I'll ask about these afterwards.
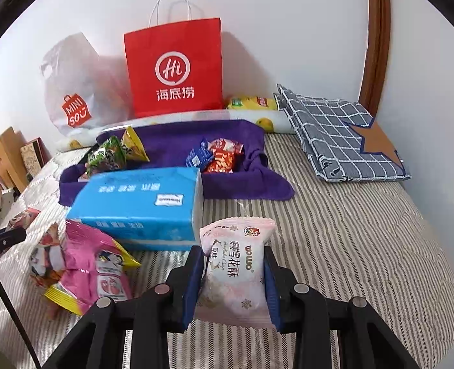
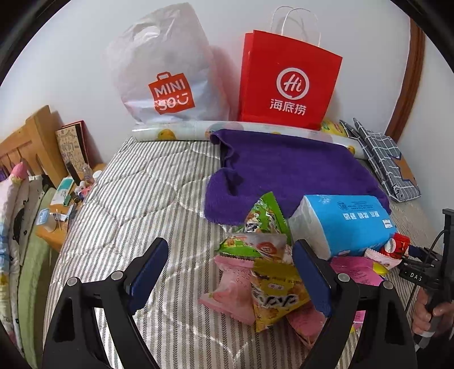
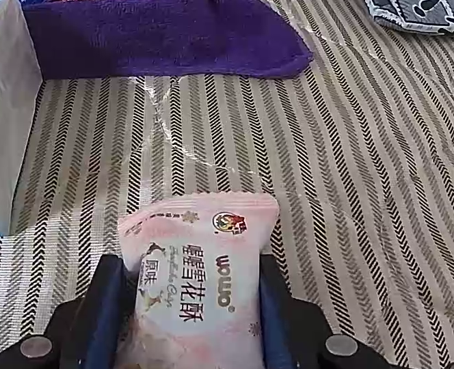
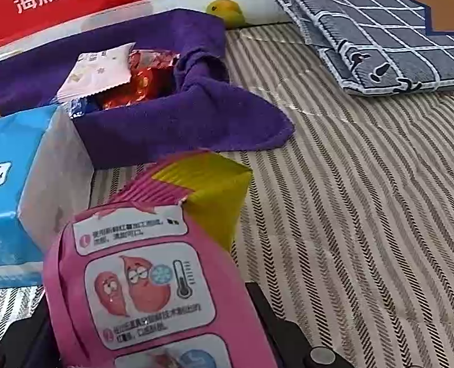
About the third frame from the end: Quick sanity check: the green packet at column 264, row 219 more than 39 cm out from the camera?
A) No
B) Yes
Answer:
A
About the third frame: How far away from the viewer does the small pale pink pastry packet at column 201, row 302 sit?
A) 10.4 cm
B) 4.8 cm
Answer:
A
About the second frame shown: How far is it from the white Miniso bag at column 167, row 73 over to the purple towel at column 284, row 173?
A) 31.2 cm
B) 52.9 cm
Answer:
A
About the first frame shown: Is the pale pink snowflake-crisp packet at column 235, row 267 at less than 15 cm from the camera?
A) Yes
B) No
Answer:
A
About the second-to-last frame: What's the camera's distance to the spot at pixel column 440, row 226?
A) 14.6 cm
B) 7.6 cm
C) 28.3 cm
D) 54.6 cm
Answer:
A
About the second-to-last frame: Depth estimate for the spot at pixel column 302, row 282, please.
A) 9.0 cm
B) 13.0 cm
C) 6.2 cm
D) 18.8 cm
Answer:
B
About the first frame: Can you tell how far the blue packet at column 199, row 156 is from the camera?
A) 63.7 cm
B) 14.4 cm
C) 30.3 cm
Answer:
C
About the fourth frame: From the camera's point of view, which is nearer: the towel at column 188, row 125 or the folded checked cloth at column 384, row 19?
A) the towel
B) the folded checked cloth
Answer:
A
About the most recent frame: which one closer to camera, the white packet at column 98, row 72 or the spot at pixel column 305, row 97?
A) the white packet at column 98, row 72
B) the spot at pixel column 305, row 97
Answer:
A
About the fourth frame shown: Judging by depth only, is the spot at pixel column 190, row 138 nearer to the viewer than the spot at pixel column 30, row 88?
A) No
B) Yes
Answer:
B
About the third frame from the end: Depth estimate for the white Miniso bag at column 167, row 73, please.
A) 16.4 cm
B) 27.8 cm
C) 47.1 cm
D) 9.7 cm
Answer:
B
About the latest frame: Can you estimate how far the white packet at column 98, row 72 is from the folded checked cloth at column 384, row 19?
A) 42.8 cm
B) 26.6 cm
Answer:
B
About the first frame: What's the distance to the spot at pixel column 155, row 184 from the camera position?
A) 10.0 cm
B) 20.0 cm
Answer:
B
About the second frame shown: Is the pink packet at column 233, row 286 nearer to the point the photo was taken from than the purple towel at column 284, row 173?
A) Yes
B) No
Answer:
A
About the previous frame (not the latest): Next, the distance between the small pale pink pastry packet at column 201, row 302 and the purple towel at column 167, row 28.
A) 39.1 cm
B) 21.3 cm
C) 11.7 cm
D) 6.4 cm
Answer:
C
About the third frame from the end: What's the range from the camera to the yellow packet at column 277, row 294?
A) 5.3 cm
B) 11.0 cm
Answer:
B
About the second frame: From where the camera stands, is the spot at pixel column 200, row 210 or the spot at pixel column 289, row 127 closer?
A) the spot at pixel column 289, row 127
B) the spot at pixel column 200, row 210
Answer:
B
